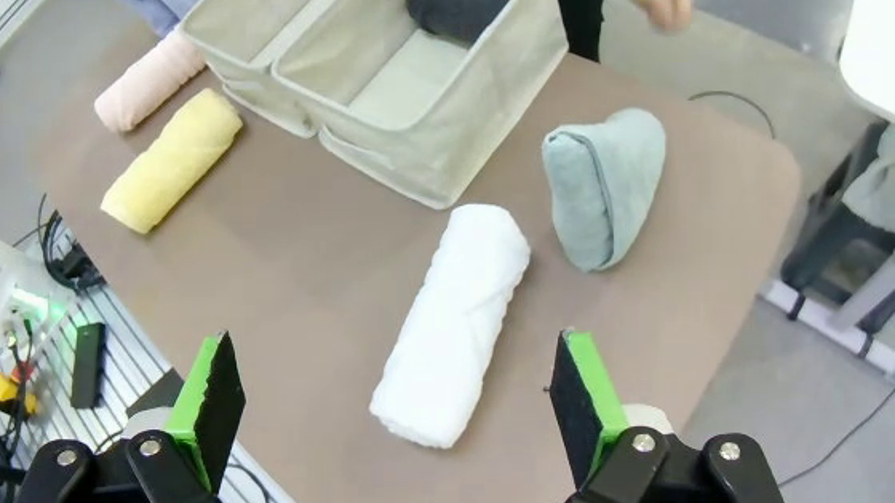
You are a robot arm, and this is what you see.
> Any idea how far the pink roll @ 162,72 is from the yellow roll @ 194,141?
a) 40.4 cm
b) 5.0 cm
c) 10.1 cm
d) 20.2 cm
d
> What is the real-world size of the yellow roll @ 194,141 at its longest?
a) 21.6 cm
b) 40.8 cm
a
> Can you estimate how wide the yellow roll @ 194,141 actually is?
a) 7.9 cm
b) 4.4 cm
a
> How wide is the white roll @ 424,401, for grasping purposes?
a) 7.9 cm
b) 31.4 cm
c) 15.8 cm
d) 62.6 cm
a
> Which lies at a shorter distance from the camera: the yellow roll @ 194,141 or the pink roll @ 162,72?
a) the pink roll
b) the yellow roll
b
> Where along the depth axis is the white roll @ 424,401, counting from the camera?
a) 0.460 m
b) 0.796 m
a
